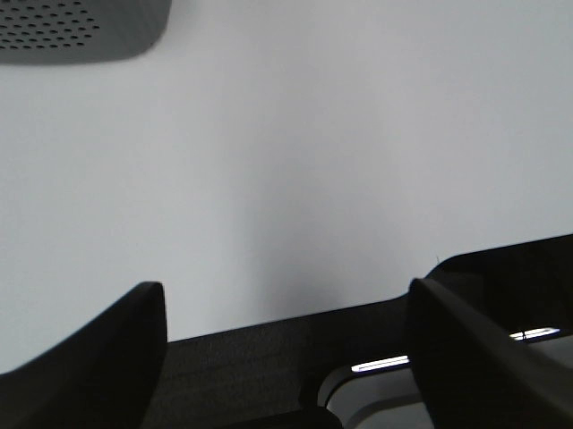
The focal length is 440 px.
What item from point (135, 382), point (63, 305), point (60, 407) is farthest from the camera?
point (63, 305)

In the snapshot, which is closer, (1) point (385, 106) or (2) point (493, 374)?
(2) point (493, 374)

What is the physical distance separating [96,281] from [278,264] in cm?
14.3

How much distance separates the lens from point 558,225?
14.13 inches

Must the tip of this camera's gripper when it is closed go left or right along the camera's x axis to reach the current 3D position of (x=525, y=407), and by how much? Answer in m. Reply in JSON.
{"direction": "right", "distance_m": 0.036}

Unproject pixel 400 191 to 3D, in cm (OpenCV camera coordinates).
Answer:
(9.5, -0.3, 36.3)

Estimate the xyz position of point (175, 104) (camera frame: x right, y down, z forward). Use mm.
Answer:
(-93, -77, 375)

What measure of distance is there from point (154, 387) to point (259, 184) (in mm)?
258

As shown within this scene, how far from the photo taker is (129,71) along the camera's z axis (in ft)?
1.248

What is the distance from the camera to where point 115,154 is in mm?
367

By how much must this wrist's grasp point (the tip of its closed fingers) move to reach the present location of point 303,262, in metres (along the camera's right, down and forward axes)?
(0.014, 0.022, 0.230)

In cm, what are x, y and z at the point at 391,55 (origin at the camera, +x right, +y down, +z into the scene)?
(9.2, -12.1, 38.4)

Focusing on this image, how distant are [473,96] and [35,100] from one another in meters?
0.370

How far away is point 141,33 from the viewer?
353mm

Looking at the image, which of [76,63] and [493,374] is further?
[76,63]

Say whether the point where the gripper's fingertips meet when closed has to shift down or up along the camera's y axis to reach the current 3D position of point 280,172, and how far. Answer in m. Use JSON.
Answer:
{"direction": "up", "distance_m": 0.051}

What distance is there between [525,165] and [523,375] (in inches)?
13.31

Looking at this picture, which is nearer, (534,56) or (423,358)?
(423,358)

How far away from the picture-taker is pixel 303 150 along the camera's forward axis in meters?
0.369

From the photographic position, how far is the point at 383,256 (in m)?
0.352

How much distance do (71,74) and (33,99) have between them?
3.7cm

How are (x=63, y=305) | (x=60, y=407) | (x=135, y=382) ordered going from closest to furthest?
(x=60, y=407), (x=135, y=382), (x=63, y=305)

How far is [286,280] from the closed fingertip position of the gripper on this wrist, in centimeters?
23.0

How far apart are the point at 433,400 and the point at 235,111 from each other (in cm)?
30.6

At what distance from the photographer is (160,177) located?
1.193 ft

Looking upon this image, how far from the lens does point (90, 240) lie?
353 mm

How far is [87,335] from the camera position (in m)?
0.088
